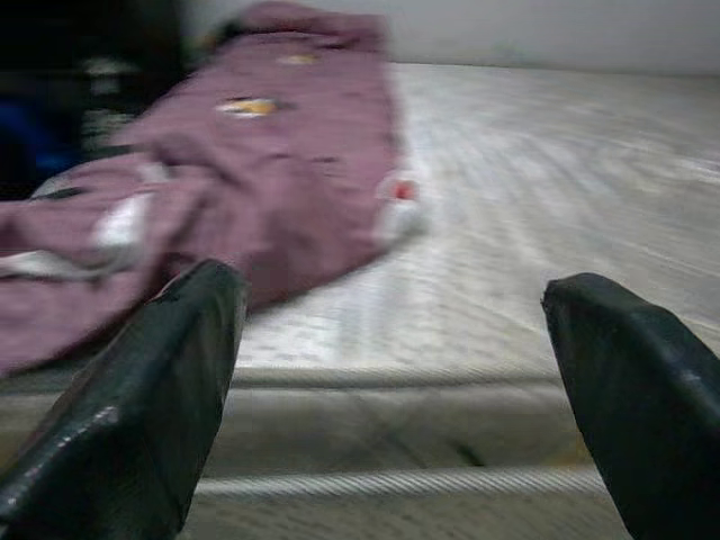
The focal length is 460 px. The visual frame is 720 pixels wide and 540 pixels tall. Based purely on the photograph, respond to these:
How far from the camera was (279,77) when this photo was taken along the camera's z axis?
100.4cm

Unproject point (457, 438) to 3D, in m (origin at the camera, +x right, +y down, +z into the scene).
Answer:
(0.063, 0.113, 0.298)

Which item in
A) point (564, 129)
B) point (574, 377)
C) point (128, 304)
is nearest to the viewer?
point (574, 377)

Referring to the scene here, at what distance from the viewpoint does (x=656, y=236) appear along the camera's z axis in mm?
494

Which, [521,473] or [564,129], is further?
[564,129]

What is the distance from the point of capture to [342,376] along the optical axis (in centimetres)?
29.8

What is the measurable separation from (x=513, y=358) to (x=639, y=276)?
19.1cm

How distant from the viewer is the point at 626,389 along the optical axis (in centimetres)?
7.3

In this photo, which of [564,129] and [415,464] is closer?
[415,464]

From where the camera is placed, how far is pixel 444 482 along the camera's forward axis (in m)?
0.303

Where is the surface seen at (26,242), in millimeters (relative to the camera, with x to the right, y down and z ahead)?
(-228, -15, 314)

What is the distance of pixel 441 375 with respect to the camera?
0.304 m

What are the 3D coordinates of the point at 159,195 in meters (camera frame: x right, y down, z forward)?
(-0.142, -0.049, 0.324)

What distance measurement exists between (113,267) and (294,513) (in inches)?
7.87

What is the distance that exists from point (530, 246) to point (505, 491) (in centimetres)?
24.1

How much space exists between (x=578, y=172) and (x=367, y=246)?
410 mm

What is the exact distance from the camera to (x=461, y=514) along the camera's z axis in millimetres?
317

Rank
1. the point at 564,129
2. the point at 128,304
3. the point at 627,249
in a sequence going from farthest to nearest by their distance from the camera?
the point at 564,129 → the point at 627,249 → the point at 128,304

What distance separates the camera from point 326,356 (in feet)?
1.023

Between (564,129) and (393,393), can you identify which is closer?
(393,393)

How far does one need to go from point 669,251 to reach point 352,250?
0.330 meters

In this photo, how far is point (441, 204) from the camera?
1.764 feet

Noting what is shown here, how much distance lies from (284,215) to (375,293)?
98 millimetres
